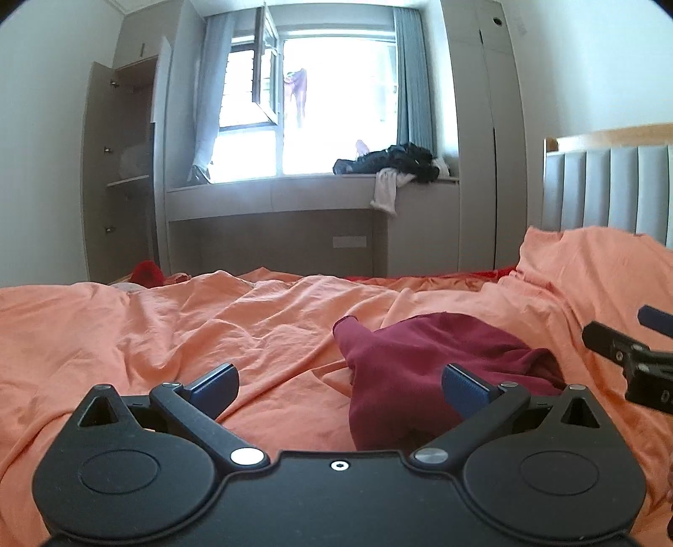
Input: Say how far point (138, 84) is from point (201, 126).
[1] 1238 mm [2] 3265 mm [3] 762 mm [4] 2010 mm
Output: 3
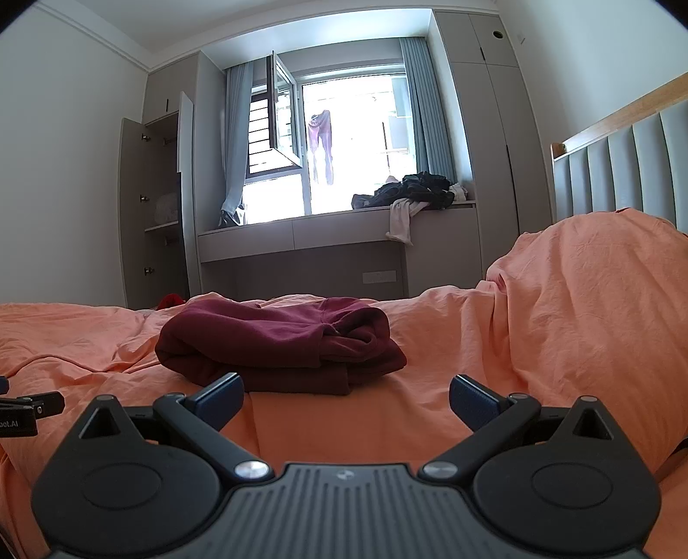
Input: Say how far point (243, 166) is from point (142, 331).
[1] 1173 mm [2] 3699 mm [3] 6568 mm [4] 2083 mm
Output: 4
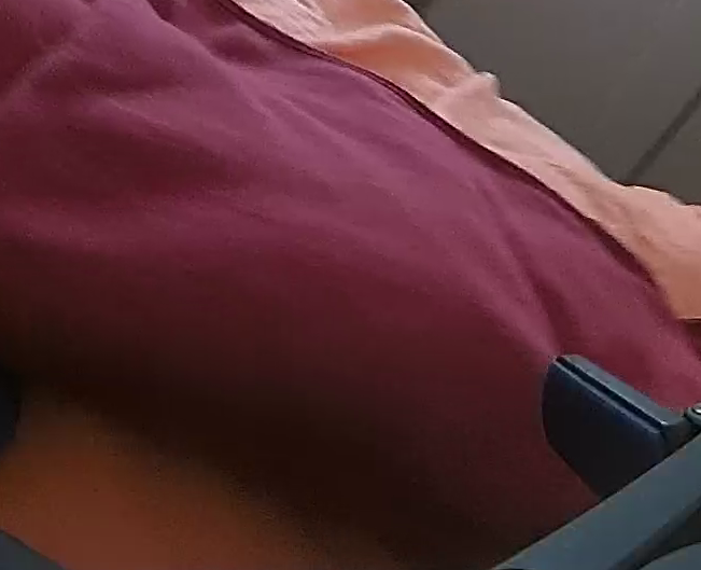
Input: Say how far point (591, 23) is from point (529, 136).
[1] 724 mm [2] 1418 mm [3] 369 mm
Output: 2
